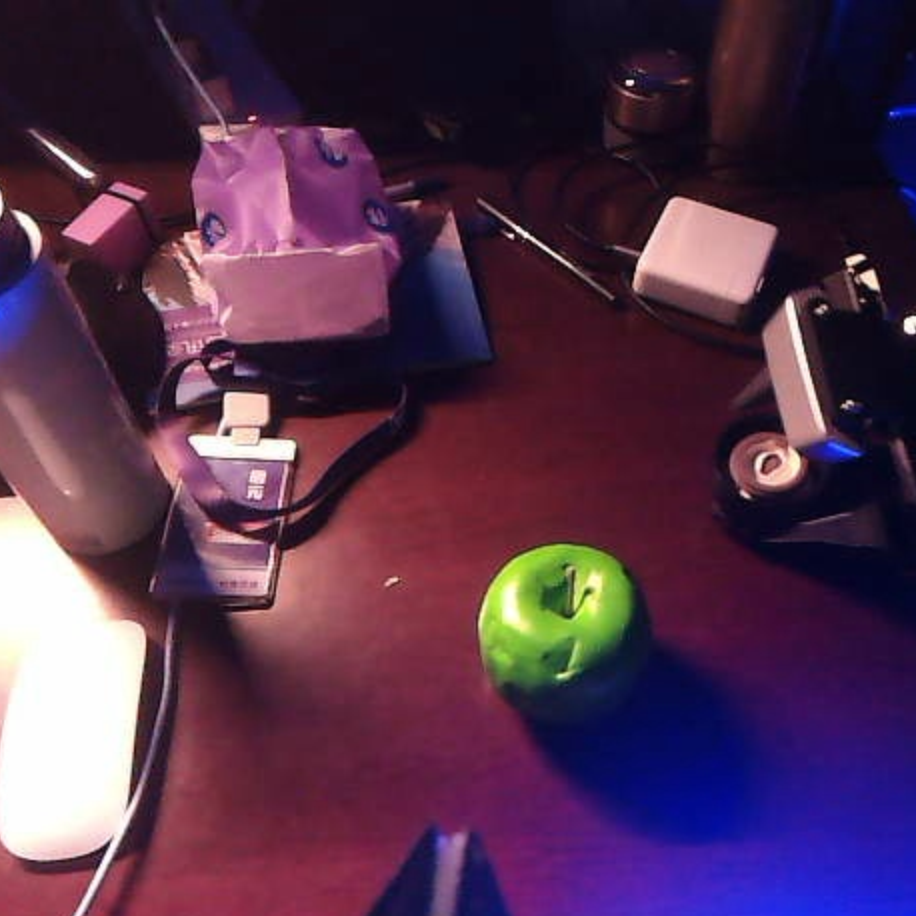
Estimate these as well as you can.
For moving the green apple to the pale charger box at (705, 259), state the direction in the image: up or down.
up
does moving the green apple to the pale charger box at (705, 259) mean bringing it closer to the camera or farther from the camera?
farther
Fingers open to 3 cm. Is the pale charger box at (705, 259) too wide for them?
yes
